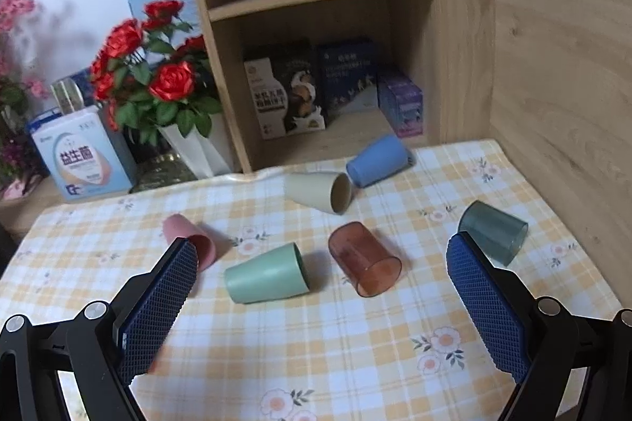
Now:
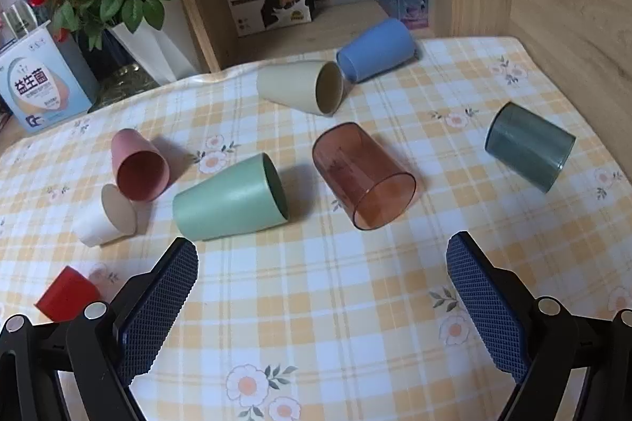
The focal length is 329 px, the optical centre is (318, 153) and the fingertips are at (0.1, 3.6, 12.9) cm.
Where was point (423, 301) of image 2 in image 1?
[406, 345]
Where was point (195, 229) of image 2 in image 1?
[237, 294]
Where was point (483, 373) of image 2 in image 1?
[451, 392]
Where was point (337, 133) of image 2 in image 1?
[346, 229]
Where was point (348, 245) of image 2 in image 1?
[353, 307]
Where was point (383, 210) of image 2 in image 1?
[379, 284]
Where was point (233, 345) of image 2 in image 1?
[267, 376]
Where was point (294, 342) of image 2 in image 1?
[312, 373]
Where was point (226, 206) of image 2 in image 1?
[263, 279]
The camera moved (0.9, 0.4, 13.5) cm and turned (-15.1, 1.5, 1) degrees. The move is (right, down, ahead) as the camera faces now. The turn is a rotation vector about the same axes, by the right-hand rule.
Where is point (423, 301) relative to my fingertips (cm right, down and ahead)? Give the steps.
In image 1: (406, 345)
Lens distortion: too large to triangulate
Depth ~ 25.6 cm
Right of the camera ~ 9.1 cm
Down from the camera ~ 13.0 cm
From the fingertips = (right, down, depth) - fingertips = (9.1, 13.0, 25.6) - (0.1, 3.6, 12.9) = (9.0, 9.4, 12.7) cm
Is that point where the fingertips would close? no
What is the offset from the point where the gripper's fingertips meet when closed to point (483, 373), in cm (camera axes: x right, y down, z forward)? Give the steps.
In image 1: (451, 392)
Lens distortion: too large to triangulate
Depth ~ 20.0 cm
Right of the camera ~ 13.5 cm
Down from the camera ~ 18.0 cm
From the fingertips = (right, down, depth) - fingertips = (13.5, 18.0, 20.0) - (0.1, 3.6, 12.9) = (13.4, 14.4, 7.1) cm
Is that point where the fingertips would close? no
